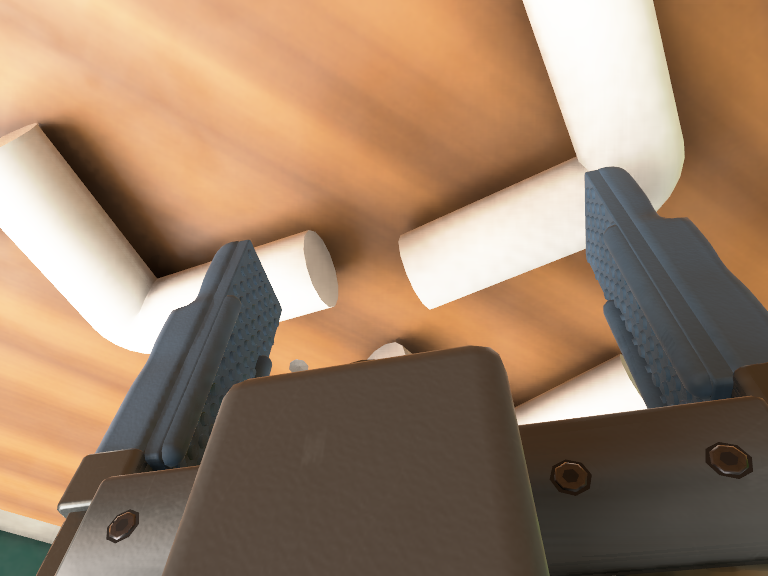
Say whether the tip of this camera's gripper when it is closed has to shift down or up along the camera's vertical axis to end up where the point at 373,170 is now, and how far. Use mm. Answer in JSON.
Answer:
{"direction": "up", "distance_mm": 30}

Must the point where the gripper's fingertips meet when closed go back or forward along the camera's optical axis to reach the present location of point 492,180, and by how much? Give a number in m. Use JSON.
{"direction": "forward", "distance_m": 0.034}

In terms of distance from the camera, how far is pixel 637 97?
5.65 inches

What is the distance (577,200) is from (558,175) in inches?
0.44

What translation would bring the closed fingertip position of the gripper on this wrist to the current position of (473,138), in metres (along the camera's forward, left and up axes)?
(0.025, -0.020, 0.039)

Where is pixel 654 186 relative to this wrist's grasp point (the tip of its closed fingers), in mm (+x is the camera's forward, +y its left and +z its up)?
(2, -71, 18)

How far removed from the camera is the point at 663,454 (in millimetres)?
64

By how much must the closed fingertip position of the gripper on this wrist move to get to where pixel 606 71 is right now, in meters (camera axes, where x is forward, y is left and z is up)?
(-0.018, -0.048, 0.045)

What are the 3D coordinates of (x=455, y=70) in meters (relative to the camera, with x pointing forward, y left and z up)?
(0.169, -0.023, 0.069)

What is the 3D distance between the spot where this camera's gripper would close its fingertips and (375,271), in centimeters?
6.1

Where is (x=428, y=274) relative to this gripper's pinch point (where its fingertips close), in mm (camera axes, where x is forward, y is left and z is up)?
(25, -5, -7)

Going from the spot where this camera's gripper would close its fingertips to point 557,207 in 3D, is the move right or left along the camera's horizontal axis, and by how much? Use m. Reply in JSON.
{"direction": "right", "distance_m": 0.044}

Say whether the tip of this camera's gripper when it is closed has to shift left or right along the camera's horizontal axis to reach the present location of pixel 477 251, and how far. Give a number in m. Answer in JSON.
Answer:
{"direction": "right", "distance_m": 0.021}

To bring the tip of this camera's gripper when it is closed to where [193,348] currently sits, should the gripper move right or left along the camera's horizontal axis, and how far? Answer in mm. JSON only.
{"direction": "left", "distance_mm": 53}

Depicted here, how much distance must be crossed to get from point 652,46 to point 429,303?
0.330 feet

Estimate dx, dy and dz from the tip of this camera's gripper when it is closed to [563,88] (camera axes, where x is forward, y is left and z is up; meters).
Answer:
(-0.007, -0.040, 0.044)

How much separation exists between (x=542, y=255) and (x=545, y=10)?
72 millimetres

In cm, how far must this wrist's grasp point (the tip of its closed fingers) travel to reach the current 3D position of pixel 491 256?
3.2

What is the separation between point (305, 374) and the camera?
0.192 feet

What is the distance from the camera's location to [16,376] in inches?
10.28
